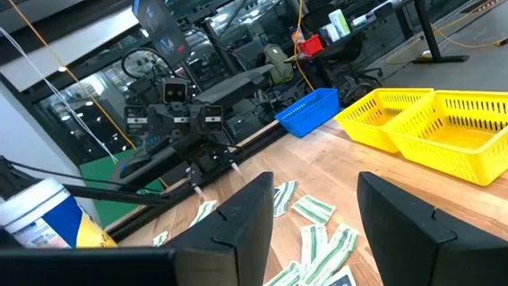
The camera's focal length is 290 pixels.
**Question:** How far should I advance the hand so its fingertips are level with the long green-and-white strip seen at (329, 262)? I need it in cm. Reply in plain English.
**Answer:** Along where the gripper points, the separation between its tips and the long green-and-white strip seen at (329, 262) is 15.3 cm.

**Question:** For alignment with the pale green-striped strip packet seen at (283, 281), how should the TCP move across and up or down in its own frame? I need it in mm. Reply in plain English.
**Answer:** The in-plane displacement from the gripper axis to the pale green-striped strip packet seen at (283, 281) amounts to 21 mm to the left and 217 mm down.

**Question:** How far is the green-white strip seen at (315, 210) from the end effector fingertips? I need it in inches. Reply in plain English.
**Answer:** Right now, the green-white strip seen at (315, 210) is 12.8 in from the gripper tips.

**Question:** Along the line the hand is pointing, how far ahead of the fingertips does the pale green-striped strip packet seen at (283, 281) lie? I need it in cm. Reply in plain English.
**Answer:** The fingertips would draw even with the pale green-striped strip packet seen at (283, 281) after a forward move of 15.1 cm.

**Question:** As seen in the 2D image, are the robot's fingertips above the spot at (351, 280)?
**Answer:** Yes.

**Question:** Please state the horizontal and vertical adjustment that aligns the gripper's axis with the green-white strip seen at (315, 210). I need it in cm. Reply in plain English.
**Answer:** In the gripper's frame, pointing the fingers straight at the green-white strip seen at (315, 210) calls for a shift of 2.3 cm to the right and 19.6 cm down.

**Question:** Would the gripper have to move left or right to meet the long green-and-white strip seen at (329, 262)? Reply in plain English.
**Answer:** Measured against the claw, the long green-and-white strip seen at (329, 262) lies right.

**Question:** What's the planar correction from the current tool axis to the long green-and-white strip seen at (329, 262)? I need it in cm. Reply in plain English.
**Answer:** To center the long green-and-white strip seen at (329, 262) on the tool axis, the gripper moves 3.0 cm to the right and 19.0 cm down.

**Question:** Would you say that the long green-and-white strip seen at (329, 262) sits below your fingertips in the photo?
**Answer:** Yes.

